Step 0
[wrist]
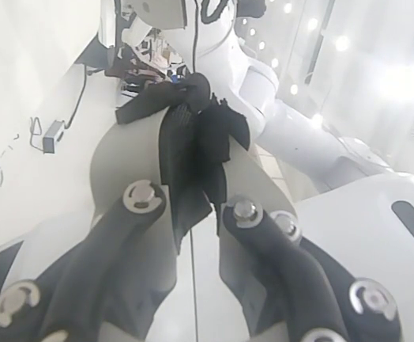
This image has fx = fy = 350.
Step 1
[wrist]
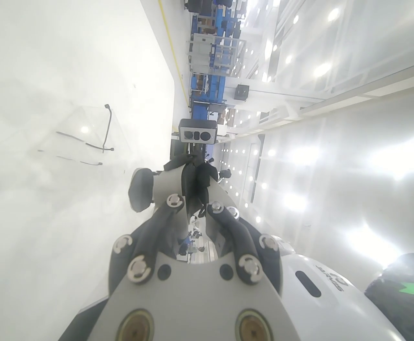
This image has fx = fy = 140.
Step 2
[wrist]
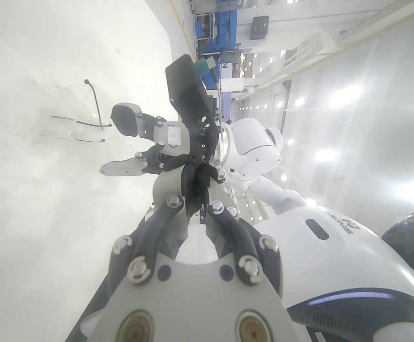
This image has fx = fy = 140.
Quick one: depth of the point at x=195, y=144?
235 millimeters

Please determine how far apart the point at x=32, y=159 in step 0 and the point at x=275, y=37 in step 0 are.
5628 millimeters

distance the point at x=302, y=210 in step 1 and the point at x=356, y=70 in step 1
3268 millimeters

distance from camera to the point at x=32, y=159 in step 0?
2178 millimeters

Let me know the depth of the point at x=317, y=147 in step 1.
3656 millimeters

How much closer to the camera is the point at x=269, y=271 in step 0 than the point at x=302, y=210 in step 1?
3725 millimeters

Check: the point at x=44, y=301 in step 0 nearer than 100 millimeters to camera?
Yep

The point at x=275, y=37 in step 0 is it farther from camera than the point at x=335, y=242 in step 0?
Yep

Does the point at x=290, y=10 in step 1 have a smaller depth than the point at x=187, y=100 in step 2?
Nope

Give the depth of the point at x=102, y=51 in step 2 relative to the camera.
280 millimeters

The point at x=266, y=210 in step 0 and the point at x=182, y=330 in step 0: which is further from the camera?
The point at x=182, y=330 in step 0

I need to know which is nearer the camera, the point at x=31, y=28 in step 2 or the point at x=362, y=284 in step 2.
The point at x=31, y=28 in step 2

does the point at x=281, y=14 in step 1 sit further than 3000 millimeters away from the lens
Yep

